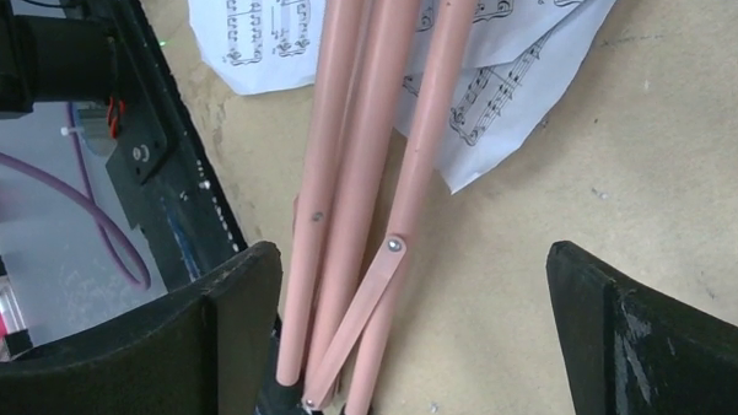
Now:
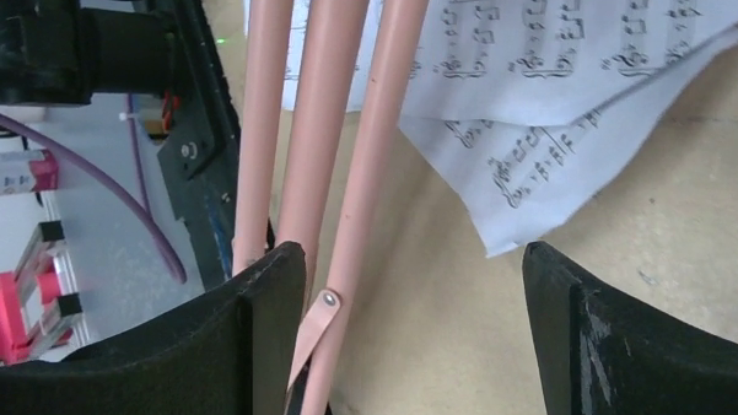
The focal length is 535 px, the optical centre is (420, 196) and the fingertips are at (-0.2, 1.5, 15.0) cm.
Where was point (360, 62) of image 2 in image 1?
[310, 36]
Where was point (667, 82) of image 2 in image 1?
[597, 7]
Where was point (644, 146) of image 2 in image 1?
[582, 70]
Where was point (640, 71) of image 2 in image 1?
[572, 0]
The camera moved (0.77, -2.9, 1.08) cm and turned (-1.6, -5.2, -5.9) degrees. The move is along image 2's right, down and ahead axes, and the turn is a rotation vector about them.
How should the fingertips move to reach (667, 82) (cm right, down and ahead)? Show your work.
Same point in image 1: (597, 7)
Lens distortion: small
Without the rotation = (597, 7) rotated by (1.6, 5.2, 5.9) degrees = (675, 5)
Parallax in y = 5 − 82 = -77 px
Pixels from centre = 5 − 196 = -191 px
Depth = (focal length × move down − pixels from centre × move ahead) ÷ parallax = (535 × (-2.9) − (-191) × 1.08) ÷ (-77) = (-1551.5 − (-206.28)) ÷ (-77) = -1345.22 ÷ (-77) = 17.5 cm
Right of the camera = (x − centre x) × depth ÷ focal length = (667 − 420) × 17.5 ÷ 535 = 8.1 cm
Down from the camera = (y − centre y) × depth ÷ focal length = (82 − 196) × 17.5 ÷ 535 = -3.7 cm
From the fingertips = (right, down, depth) − fingertips = (8.1, -3.7, 17.5) − (-0.2, 1.5, 15.0) = (8.3, -5.2, 2.5) cm
Would closing now pinch that exact spot? no
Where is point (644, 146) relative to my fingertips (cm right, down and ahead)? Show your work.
Same point in image 1: (582, 70)
Lens distortion: small
Without the rotation = (582, 70) rotated by (1.6, 5.2, 5.9) degrees = (651, 70)
Parallax in y = 70 − 146 = -76 px
Pixels from centre = 70 − 196 = -126 px
Depth = (focal length × move down − pixels from centre × move ahead) ÷ parallax = (535 × (-2.9) − (-126) × 1.08) ÷ (-76) = (-1551.5 − (-136.08)) ÷ (-76) = -1415.42 ÷ (-76) = 18.6 cm
Right of the camera = (x − centre x) × depth ÷ focal length = (644 − 420) × 18.6 ÷ 535 = 7.8 cm
Down from the camera = (y − centre y) × depth ÷ focal length = (146 − 196) × 18.6 ÷ 535 = -1.7 cm
From the fingertips = (right, down, depth) − fingertips = (7.8, -1.7, 18.6) − (-0.2, 1.5, 15.0) = (8.0, -3.2, 3.6) cm
Would closing now pinch that exact spot? no
